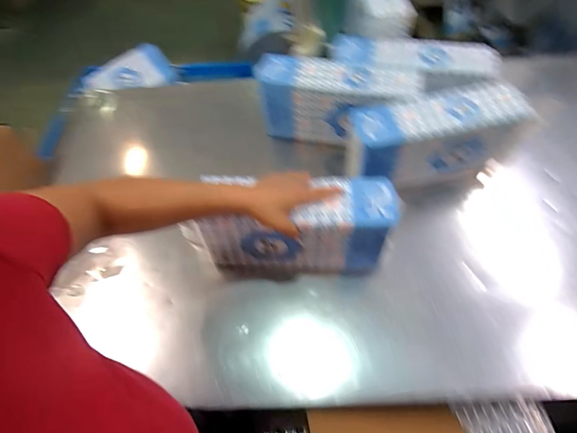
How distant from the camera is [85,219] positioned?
0.40 m

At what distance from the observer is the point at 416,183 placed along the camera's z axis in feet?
2.29

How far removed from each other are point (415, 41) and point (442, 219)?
1.284 feet

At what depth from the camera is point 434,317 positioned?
0.61 meters

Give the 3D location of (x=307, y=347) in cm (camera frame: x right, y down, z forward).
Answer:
(3.5, 24.4, 62.3)

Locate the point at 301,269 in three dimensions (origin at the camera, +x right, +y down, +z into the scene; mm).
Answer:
(24, 99, 631)

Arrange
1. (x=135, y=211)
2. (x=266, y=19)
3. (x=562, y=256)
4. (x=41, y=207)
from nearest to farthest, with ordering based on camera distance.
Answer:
1. (x=41, y=207)
2. (x=135, y=211)
3. (x=562, y=256)
4. (x=266, y=19)

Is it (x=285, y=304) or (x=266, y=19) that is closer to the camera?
(x=285, y=304)

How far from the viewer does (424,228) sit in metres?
0.63

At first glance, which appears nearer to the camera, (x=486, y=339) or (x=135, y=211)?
(x=135, y=211)

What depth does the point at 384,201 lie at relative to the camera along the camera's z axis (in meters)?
0.51

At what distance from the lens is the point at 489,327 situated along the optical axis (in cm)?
57.9

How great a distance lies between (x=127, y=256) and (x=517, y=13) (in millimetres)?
2111

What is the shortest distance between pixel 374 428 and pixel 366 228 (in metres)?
0.29

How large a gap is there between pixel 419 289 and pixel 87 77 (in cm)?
137.2

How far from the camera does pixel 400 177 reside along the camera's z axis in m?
0.69

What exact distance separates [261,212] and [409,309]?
0.35 metres

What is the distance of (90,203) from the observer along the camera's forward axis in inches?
15.35

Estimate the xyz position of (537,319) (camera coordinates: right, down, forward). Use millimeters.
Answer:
(448, 185, 601)

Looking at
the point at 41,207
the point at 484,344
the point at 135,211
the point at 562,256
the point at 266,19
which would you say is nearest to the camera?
the point at 41,207

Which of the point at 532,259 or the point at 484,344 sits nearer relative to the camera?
the point at 484,344

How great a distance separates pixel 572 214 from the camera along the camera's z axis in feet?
2.26

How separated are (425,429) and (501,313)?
24.1 centimetres
